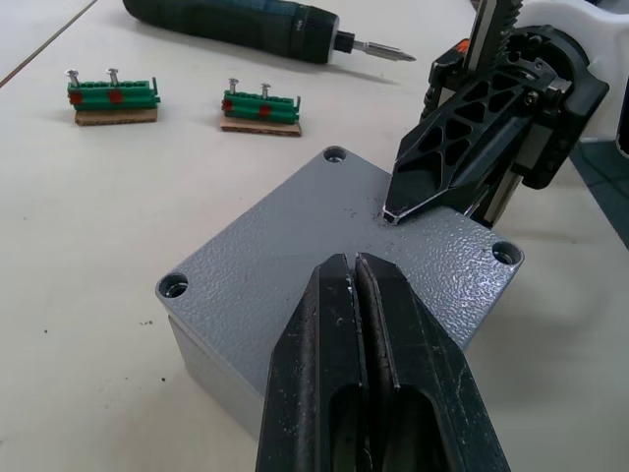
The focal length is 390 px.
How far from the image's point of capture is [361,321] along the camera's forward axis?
0.072 metres

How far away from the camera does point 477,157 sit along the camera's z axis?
0.410ft

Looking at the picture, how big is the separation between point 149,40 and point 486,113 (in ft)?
0.899

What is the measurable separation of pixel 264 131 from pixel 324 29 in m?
0.106

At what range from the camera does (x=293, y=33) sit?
0.287 meters

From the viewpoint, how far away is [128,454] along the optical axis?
123 mm

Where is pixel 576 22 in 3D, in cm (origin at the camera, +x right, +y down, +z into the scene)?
(10.3, -8.3, 15.0)

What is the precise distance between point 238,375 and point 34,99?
0.788ft

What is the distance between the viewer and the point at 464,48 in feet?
0.522

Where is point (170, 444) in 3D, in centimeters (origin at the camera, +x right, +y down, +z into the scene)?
(-4.8, 7.0, 12.7)

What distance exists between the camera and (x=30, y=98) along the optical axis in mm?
233

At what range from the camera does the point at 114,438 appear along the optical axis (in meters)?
0.126

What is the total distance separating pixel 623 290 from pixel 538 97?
14.2 centimetres

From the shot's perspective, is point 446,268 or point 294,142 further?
point 294,142

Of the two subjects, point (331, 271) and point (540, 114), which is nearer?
point (331, 271)

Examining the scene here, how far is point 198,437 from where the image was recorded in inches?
5.11

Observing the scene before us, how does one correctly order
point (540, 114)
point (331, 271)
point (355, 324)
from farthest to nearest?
point (540, 114) > point (331, 271) > point (355, 324)

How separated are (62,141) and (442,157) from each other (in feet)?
0.672

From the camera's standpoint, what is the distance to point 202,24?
29.3cm

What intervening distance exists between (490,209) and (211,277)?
0.132 meters

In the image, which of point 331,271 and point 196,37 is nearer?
point 331,271

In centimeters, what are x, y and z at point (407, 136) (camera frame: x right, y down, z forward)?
(3.1, -3.3, 13.1)

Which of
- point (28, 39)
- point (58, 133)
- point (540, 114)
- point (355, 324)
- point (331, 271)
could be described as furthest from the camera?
point (28, 39)
